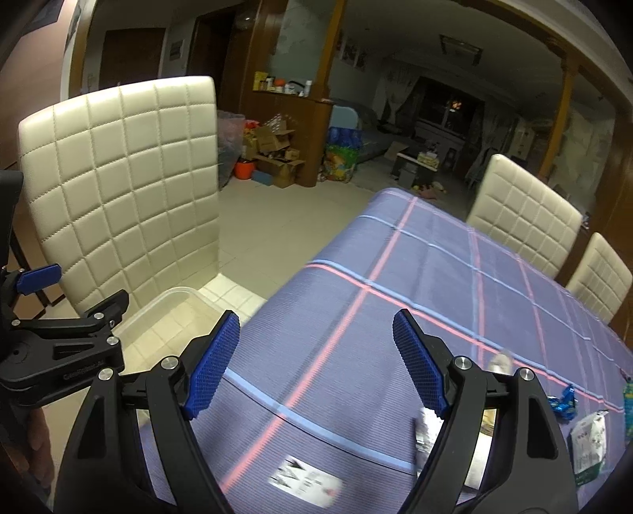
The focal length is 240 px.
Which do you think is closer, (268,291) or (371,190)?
(268,291)

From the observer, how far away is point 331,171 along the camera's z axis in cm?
251.3

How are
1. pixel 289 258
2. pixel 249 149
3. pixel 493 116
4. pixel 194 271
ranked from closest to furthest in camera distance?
1. pixel 194 271
2. pixel 289 258
3. pixel 249 149
4. pixel 493 116

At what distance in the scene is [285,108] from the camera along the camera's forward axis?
1.994 m

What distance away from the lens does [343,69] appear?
3258mm

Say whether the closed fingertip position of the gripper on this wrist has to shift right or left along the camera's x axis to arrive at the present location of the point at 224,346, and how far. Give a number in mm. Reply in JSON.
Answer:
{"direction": "left", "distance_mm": 36}

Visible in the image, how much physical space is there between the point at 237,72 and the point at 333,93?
2.066 metres

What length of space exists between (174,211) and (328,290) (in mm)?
351

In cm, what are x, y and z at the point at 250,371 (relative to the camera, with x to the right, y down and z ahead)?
(-5.1, 9.0, 16.7)

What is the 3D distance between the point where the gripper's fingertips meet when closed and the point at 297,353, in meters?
0.077

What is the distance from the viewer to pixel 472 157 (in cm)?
433.3

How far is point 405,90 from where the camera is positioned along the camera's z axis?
4389 millimetres

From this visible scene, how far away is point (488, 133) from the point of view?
12.576 feet

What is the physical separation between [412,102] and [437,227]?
18.761 ft

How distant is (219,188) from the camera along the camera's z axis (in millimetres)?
1999

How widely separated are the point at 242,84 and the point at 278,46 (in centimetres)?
59.3

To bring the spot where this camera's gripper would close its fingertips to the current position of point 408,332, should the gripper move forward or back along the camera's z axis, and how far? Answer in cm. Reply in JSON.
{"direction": "back", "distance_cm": 4.1}

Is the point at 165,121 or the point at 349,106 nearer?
the point at 165,121

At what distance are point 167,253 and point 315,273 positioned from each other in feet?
1.152

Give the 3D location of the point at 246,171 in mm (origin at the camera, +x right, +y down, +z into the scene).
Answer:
(-658, -782, 2156)

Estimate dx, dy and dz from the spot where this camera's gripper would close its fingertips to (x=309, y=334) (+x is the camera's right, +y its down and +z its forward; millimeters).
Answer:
(-7, 34, 77)

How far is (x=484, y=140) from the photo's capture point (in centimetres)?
396.2

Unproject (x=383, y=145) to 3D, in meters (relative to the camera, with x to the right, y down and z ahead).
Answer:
(1.188, -1.897, 3.867)

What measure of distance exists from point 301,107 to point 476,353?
2259 millimetres

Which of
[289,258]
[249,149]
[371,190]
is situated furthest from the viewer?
[371,190]

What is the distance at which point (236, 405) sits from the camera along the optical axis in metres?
0.142
